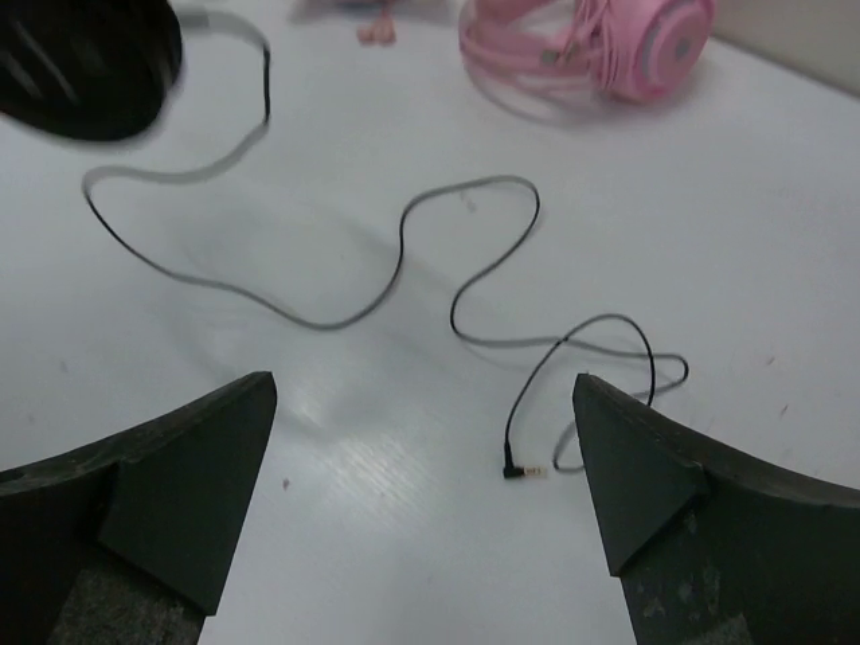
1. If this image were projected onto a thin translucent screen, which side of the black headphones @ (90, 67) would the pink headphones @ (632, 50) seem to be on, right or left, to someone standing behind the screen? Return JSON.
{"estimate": "left"}
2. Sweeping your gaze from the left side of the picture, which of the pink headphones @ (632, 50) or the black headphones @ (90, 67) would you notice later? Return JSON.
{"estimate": "the pink headphones"}
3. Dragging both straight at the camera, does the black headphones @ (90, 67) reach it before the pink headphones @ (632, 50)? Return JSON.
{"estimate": "yes"}
